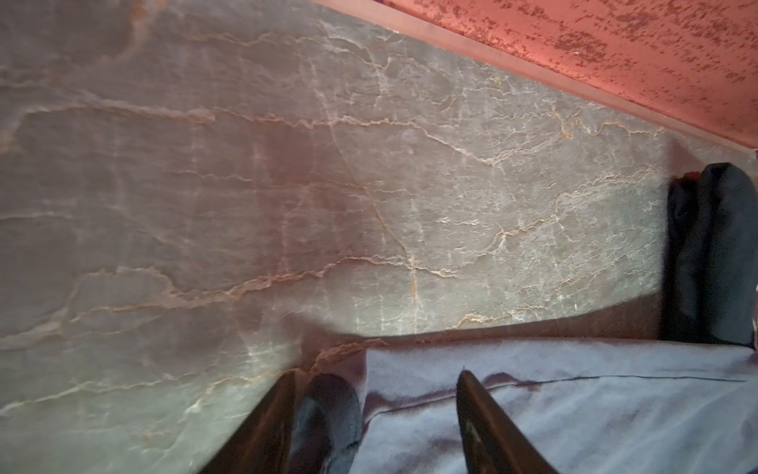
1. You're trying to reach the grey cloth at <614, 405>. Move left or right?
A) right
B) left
A)
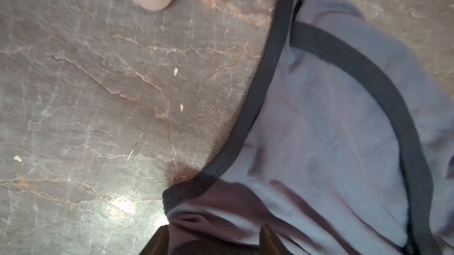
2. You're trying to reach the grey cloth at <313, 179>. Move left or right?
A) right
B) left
A)
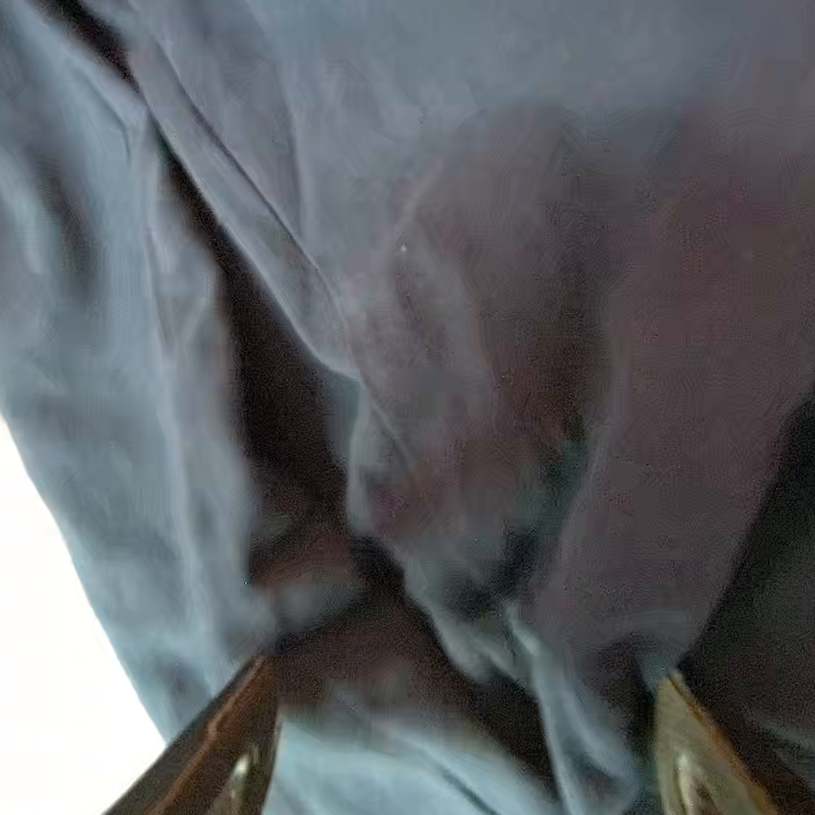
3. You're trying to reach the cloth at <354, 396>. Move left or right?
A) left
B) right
A)
